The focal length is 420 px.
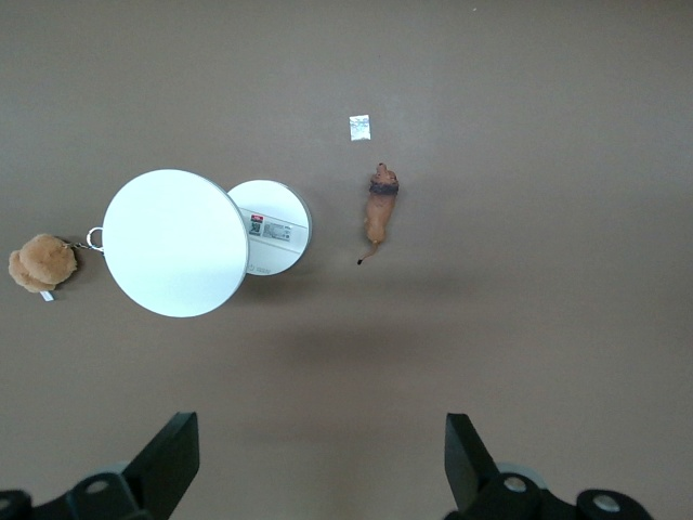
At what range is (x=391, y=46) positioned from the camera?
0.505 metres

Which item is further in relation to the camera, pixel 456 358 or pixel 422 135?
pixel 456 358

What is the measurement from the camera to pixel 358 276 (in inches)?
21.83

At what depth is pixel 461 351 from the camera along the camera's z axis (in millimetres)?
569

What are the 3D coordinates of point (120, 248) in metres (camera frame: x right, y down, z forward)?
(-0.181, -0.013, 0.330)

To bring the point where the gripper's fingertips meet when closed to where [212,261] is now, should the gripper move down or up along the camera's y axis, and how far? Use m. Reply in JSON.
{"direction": "up", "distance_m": 0.065}

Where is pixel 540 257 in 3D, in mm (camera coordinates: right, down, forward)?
(250, -10, 547)

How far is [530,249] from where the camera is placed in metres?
0.545

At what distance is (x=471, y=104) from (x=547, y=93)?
9.3cm

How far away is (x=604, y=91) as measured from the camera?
51.0cm

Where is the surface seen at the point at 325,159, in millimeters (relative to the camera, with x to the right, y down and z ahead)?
(-31, -132, 529)

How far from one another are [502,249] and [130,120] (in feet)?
1.648

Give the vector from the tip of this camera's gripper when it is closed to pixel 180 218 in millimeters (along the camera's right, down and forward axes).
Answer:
(-121, -98, 160)

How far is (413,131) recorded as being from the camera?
522 millimetres

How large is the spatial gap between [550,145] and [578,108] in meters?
0.054

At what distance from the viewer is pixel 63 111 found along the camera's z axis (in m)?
0.523

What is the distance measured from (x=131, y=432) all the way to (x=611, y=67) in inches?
31.44

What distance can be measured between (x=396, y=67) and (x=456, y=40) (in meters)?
0.078

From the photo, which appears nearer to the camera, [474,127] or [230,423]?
[474,127]

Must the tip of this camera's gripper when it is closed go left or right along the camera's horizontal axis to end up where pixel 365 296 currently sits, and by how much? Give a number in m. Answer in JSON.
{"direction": "right", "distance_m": 0.031}

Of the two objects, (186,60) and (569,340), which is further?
(569,340)

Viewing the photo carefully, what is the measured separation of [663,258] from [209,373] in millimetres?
627

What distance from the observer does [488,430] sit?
0.588 meters

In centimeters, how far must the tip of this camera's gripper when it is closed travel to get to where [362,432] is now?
46.3

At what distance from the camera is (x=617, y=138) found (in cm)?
52.0
